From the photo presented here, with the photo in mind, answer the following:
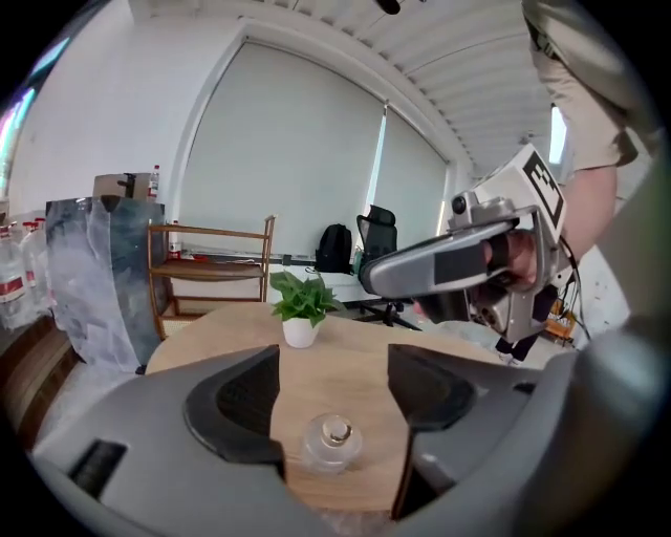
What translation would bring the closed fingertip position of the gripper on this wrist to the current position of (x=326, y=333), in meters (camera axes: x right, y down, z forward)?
(-0.037, 0.149, 0.367)

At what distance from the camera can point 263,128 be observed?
100.0 cm

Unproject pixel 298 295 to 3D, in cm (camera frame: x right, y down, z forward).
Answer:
(-8.1, 5.8, 33.4)

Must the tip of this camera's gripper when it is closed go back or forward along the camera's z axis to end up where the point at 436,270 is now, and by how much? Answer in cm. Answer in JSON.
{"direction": "back", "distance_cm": 2.6}

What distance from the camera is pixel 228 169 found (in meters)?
0.974

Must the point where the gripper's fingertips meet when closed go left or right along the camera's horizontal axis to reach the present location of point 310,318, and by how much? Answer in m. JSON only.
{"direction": "left", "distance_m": 0.062}

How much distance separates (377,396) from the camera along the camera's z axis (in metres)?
0.263

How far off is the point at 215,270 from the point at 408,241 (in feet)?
7.643

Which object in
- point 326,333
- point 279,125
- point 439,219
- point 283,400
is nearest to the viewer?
point 283,400

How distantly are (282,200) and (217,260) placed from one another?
0.759 meters

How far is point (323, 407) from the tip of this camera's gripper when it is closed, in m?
0.231

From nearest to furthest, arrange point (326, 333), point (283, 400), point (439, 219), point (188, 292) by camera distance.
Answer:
point (283, 400)
point (326, 333)
point (188, 292)
point (439, 219)

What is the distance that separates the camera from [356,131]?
4.626 feet

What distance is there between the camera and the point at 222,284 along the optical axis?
1060 millimetres

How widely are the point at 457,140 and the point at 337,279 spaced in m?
3.336

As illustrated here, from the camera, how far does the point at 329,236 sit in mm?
1480

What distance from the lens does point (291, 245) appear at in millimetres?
1428

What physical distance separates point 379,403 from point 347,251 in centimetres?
140.5

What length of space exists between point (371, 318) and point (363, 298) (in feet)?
1.136

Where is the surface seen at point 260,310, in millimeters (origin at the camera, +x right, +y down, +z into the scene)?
(-265, 149, 518)

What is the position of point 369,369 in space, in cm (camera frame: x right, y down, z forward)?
(8.2, 24.6, 34.3)

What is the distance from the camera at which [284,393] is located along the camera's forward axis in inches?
9.56

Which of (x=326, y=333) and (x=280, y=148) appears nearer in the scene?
(x=326, y=333)

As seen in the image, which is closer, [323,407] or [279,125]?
[323,407]

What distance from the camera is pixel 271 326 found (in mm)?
443

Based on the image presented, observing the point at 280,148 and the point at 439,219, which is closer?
the point at 280,148

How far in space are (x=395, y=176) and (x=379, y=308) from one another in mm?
1667
